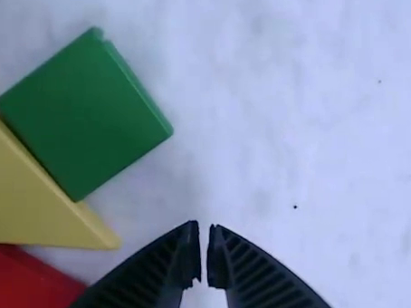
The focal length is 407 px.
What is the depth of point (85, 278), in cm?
13.5
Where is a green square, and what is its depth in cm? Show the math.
Pixel: (83, 124)
Edges: (32, 155), (137, 77)
Span in the image = √((137 − 32)² + (155 − 77)²) = 131 px
Physical span ≈ 3.7 cm
Distance from the camera = focal length × physical span / span in the image = 407 × 3.7 / 131 = 11.5 cm
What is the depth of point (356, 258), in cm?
13.8
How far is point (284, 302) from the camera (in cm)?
9.4
